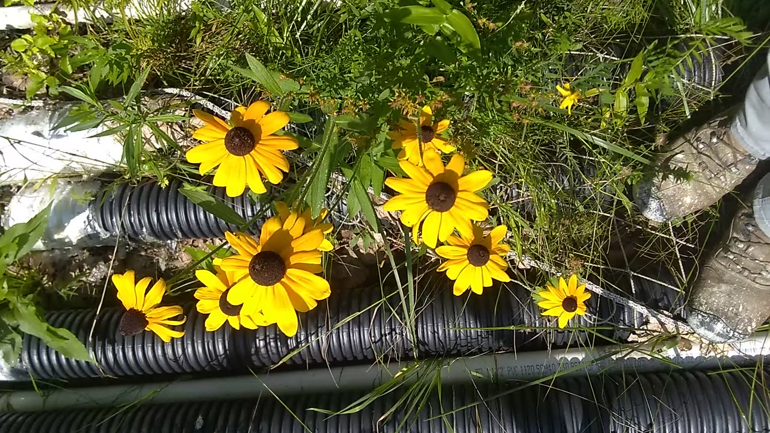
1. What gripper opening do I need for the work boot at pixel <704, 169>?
roughly 10cm
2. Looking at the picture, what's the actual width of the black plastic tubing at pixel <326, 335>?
roughly 8cm
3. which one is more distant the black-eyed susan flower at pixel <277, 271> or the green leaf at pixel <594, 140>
the green leaf
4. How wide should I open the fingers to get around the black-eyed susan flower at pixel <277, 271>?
roughly 11cm
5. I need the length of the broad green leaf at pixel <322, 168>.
roughly 10cm
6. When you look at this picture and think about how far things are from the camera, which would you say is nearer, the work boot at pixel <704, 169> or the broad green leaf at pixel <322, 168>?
the broad green leaf
